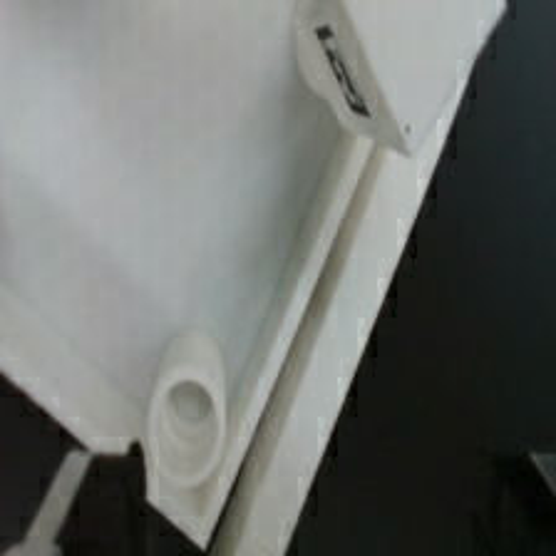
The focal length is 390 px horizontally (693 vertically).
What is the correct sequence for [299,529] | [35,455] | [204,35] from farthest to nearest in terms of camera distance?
[299,529]
[35,455]
[204,35]

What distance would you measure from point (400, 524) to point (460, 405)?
0.052 metres

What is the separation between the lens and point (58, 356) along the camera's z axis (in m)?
0.177

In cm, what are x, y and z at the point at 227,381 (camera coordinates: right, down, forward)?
(-2.8, 3.0, 19.7)

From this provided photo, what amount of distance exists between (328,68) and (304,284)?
0.180 feet

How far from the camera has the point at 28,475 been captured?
19.5 centimetres

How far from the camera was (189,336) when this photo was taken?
187mm

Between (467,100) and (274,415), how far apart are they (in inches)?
5.10

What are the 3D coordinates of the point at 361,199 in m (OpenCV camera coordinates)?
(0.034, -0.018, 0.168)

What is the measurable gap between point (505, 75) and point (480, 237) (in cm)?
4.7

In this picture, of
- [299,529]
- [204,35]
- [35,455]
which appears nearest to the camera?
[204,35]

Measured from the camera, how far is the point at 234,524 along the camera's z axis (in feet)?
0.641

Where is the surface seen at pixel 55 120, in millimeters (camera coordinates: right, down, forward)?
(-97, -37, 170)

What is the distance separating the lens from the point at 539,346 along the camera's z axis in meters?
0.224

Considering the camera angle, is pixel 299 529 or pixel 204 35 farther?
pixel 299 529

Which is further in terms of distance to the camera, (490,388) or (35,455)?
(490,388)

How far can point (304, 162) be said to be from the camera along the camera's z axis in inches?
7.36

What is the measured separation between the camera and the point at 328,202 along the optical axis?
169 millimetres

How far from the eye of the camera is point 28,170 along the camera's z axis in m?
0.171

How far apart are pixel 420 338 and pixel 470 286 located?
0.031m

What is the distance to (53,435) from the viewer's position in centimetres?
19.3

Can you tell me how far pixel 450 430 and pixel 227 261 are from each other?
0.453ft

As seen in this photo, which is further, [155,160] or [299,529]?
[299,529]
